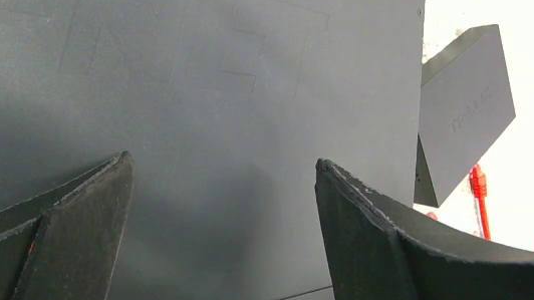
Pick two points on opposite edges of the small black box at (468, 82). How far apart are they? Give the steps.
True span: about 13.8 cm
Edge pixels: (462, 177), (472, 28)
Span in pixels = sqrt((472 - 462)^2 + (177 - 28)^2) = 149 px
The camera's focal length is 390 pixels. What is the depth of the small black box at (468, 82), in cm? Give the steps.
Distance from the camera = focal length * true span / span in pixels = 390 * 13.8 / 149 = 36.1 cm
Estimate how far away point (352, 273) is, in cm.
10.3
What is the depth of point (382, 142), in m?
0.242
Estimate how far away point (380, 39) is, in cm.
23.7
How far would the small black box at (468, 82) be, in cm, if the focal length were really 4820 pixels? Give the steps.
Distance from the camera = focal length * true span / span in pixels = 4820 * 13.8 / 149 = 446.4 cm
